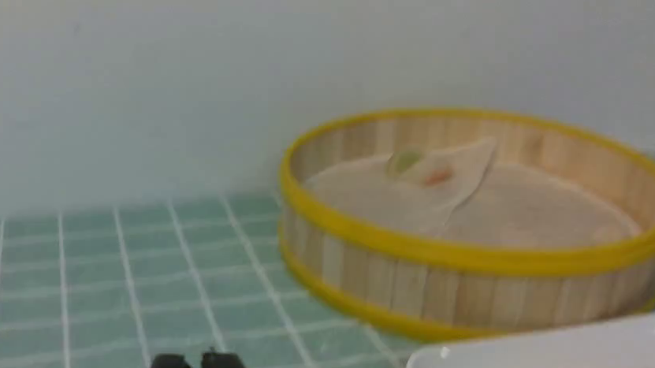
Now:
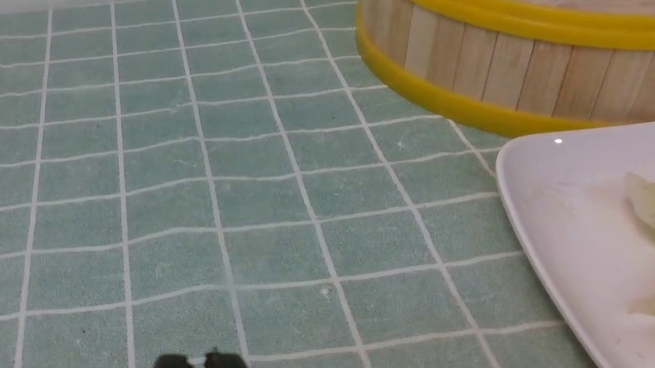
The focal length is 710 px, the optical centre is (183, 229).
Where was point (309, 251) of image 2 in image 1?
out of view
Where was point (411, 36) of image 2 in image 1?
[326, 253]
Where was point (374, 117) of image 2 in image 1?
[299, 321]
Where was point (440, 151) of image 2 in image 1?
[360, 353]
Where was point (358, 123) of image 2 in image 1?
[285, 326]
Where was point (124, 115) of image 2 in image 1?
[71, 320]
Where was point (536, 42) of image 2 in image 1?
[430, 267]
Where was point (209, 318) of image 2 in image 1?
out of view
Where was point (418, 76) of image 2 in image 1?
[334, 287]
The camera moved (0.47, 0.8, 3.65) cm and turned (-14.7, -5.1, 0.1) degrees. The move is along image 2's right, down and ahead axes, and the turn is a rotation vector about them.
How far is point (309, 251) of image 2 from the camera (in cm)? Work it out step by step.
In image 1: out of view, so can't triangulate
Depth ≈ 33.0 cm
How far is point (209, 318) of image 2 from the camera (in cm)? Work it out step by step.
In image 1: out of view, so can't triangulate
Depth ≈ 30.3 cm
